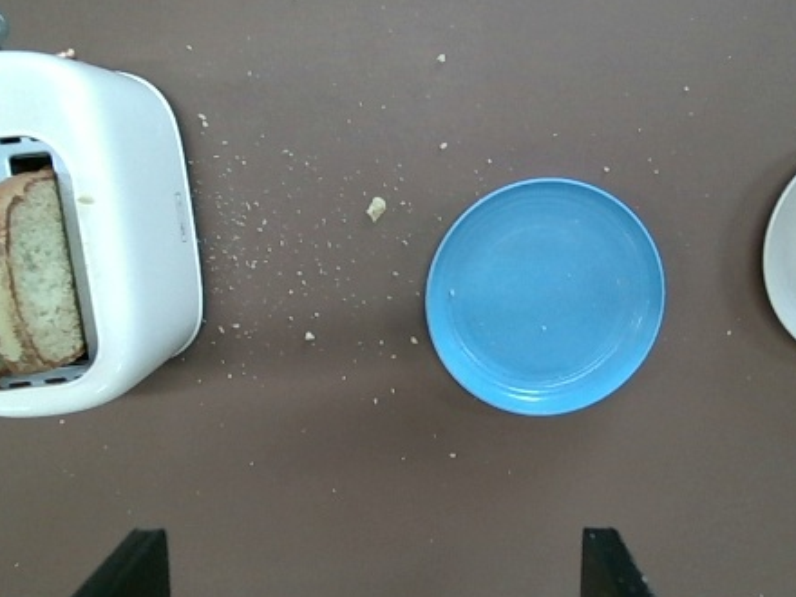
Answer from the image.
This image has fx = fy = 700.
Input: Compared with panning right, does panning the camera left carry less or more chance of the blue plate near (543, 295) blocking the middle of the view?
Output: less
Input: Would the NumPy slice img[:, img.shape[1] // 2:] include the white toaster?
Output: no
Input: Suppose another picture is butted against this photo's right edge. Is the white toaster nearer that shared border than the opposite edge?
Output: no
